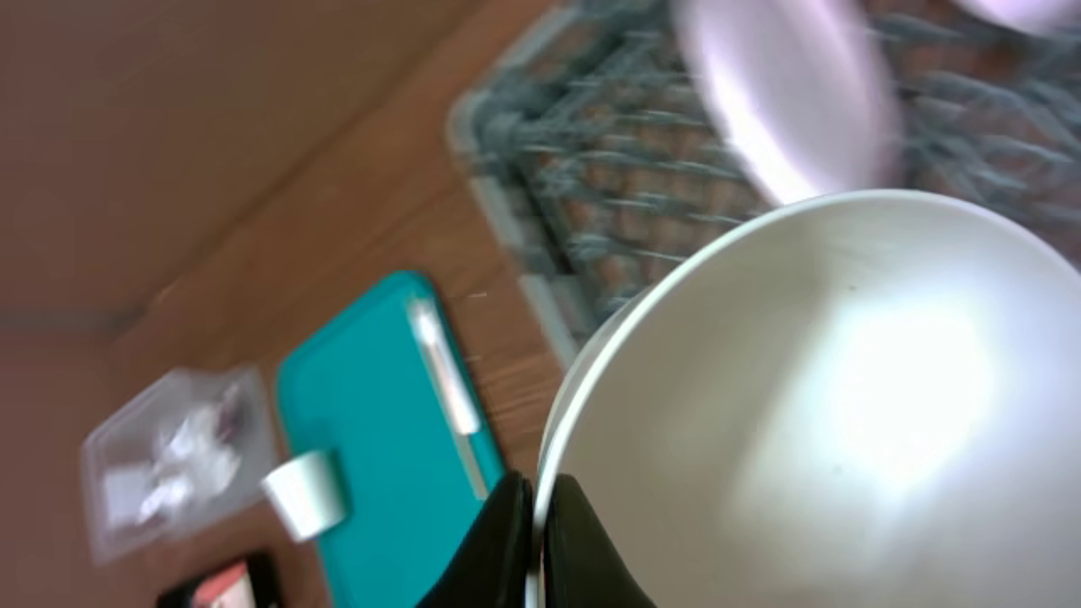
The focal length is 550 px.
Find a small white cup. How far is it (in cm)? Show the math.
Location: (301, 488)
Endpoints: (291, 462), (325, 530)
Span in the image = √((325 − 291)² + (530 − 462)²) = 76 px
Actual span ≈ 9.0 cm
Distance from the camera = focal length × actual span ÷ span in the image = 550 × 9.0 ÷ 76 = 65.1 cm
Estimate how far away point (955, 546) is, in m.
0.130
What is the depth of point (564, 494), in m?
0.082
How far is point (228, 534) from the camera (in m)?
0.796
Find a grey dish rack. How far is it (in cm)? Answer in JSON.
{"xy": [610, 184], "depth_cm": 50.0}
